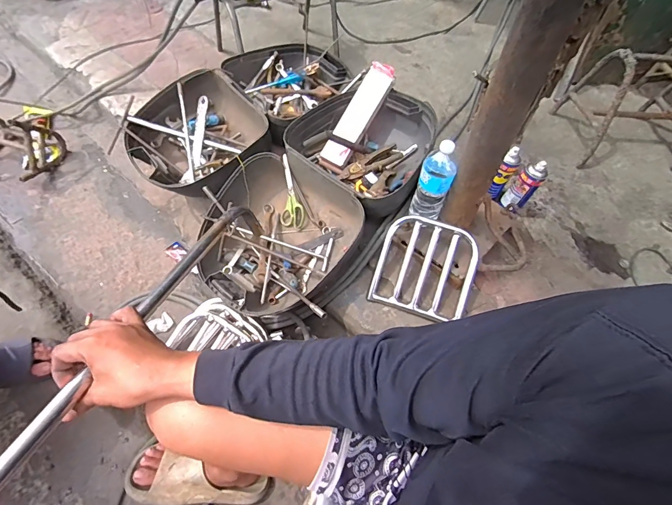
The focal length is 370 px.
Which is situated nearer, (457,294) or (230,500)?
(230,500)

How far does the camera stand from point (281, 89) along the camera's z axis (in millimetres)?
1282

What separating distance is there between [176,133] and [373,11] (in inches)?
48.24

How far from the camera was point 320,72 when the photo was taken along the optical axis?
1289mm

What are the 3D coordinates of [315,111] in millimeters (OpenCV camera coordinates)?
(-63, -434, 1135)

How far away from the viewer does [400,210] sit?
1021 millimetres

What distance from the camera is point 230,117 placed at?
123.9 centimetres

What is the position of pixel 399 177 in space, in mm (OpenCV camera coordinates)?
(195, -229, 1130)

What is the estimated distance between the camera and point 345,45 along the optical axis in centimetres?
158.7

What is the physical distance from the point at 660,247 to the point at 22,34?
97.15 inches

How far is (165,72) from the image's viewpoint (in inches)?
56.06

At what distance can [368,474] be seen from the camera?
47.3 cm

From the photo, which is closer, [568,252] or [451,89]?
[568,252]

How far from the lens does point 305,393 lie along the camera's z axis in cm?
39.7

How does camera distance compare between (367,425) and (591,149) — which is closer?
(367,425)

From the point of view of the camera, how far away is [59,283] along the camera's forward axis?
1.097 meters

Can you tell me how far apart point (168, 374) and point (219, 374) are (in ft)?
0.176

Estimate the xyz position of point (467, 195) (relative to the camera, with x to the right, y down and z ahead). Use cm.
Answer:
(31.6, -13.7, 88.4)

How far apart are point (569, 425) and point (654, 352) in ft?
0.191

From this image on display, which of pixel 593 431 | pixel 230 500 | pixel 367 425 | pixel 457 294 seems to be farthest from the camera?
pixel 457 294

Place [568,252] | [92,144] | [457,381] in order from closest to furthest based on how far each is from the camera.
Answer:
1. [457,381]
2. [568,252]
3. [92,144]

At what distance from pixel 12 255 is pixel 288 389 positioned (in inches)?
46.74

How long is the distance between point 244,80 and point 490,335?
4.170 feet
